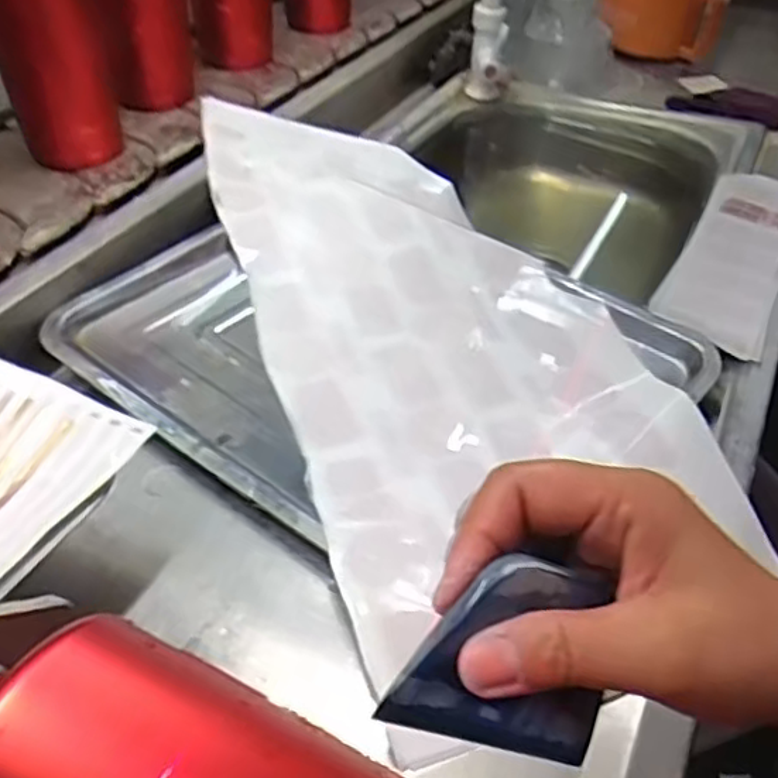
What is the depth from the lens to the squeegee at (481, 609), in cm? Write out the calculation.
Edges: (378, 702), (588, 749)
True size parallel to the image plane ≈ 6.6 cm
Apparent size = √((588 - 378)² + (749 - 702)²) = 215 px
Focal length ≈ 790 px
Depth = focal length · true size / apparent size = 790 · 6.6 / 215 = 24.3 cm
